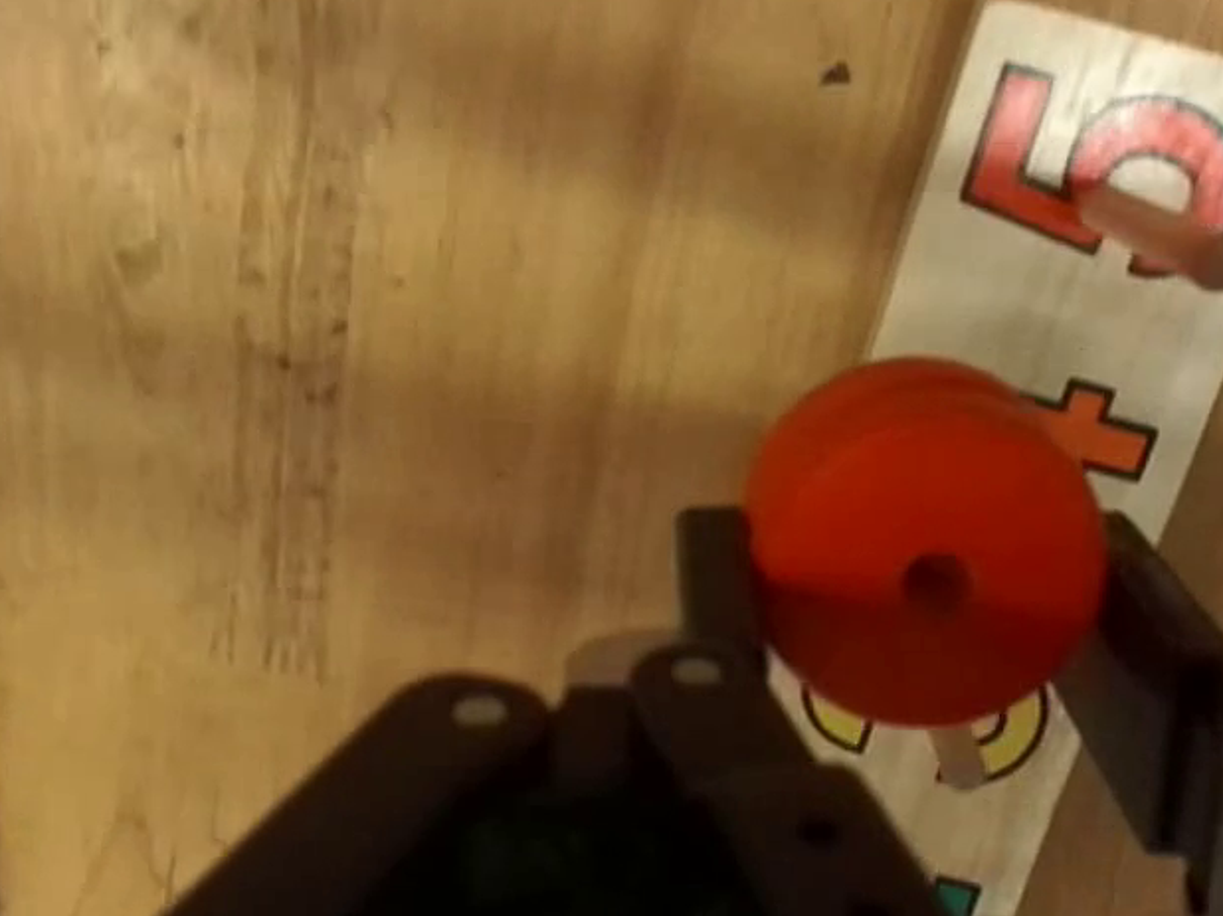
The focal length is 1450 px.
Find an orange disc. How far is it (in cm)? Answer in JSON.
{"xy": [925, 545], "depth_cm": 14.8}
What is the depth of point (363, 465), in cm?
25.2
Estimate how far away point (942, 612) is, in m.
0.150
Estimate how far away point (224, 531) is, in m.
0.257
